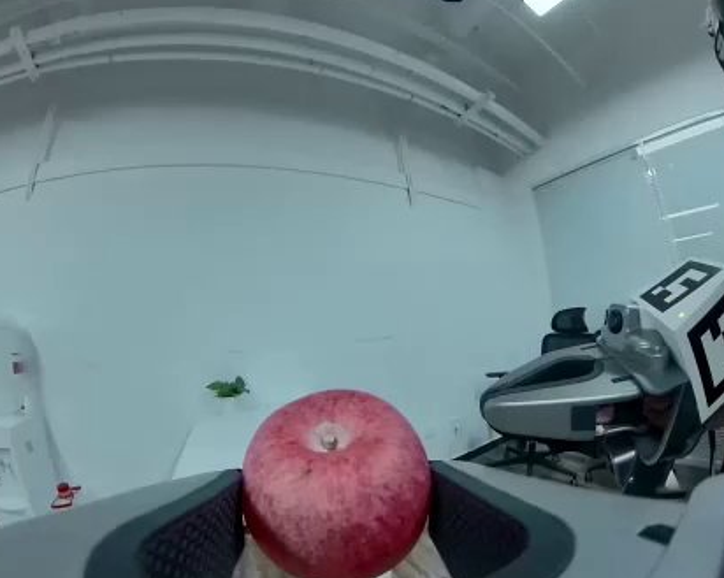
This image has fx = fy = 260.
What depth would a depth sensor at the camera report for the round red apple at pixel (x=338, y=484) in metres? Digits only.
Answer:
0.06
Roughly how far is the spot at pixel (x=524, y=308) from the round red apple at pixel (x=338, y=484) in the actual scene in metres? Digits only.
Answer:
2.81
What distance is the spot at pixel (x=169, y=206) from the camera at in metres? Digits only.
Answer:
1.18
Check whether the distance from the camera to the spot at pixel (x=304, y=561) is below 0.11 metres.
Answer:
yes
